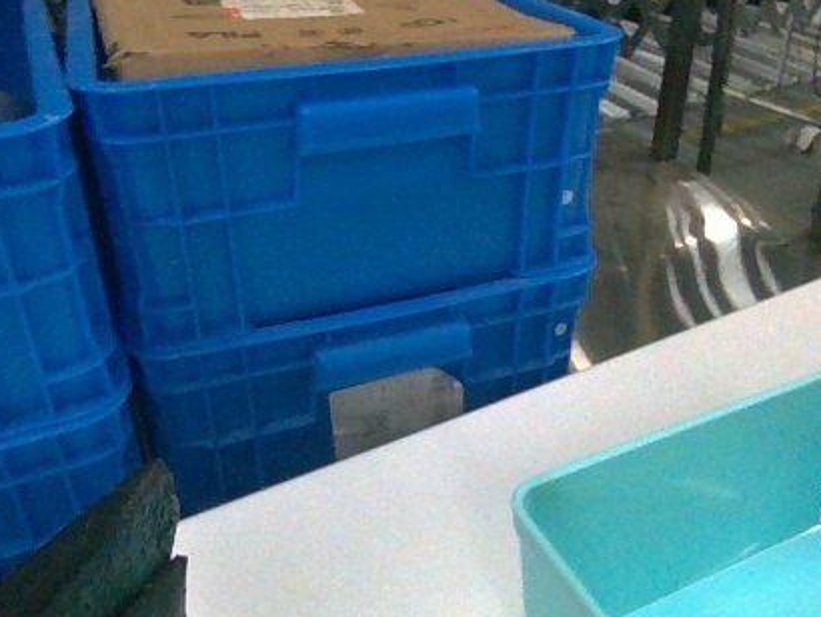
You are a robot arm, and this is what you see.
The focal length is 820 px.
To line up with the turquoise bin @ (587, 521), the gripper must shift right.
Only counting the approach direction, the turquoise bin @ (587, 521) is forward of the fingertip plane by 0.161 metres.
